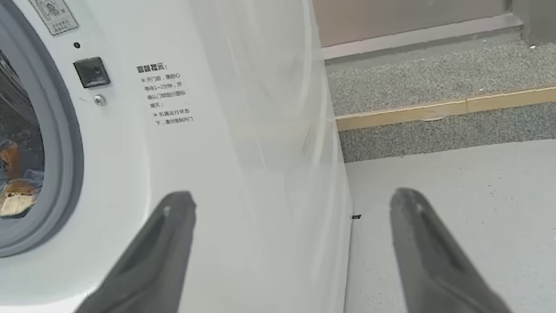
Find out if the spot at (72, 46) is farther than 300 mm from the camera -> yes
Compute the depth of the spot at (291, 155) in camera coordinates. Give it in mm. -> I'd estimate 525 mm.
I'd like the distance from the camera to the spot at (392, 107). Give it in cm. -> About 105.0 cm from the camera.
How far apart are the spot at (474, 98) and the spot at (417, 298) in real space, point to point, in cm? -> Around 99.6 cm, point to point.
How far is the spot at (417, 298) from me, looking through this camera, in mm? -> About 90 mm from the camera.
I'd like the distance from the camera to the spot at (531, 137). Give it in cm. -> I'd say 101.2 cm.
